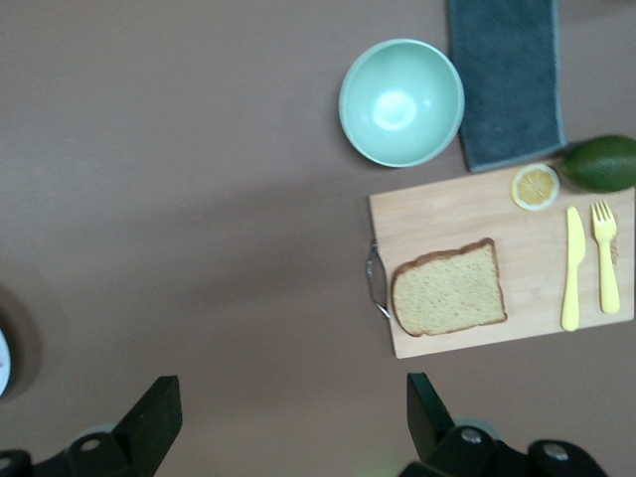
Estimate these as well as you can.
**Question:** Camera distance of the spot at <399, 189> in inches? Roughly is fine.
**Answer:** Close to 20 in.

**Question:** distance camera the spot at <93, 380>
In inches, please. Roughly is fine.
**Answer:** That's 22 in.

**Question:** Between the spot at <234, 188> and the spot at <479, 460>, which is nearer the lens?
**Answer:** The spot at <479, 460>.

